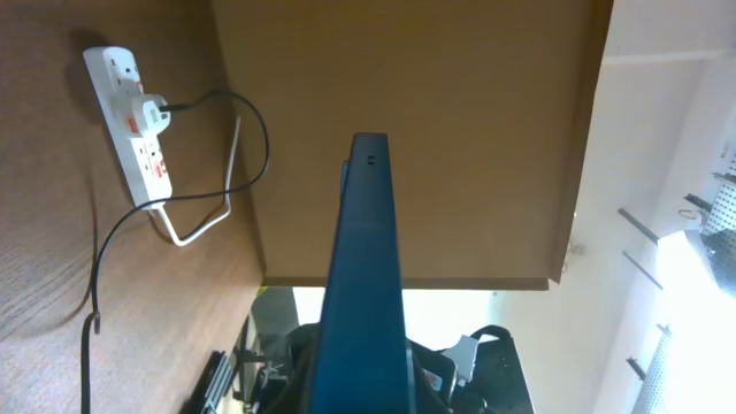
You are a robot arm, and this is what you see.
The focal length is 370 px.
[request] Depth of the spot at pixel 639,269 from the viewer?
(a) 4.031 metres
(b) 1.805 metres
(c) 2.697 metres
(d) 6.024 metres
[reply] c
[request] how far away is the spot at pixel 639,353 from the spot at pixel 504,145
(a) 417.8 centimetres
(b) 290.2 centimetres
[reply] b
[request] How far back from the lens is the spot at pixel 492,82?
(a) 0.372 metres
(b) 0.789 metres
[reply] b
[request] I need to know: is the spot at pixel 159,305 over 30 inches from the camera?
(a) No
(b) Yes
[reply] a
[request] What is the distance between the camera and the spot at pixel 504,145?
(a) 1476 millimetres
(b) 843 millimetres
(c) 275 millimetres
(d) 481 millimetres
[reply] b
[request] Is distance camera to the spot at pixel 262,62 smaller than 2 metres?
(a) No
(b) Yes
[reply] b
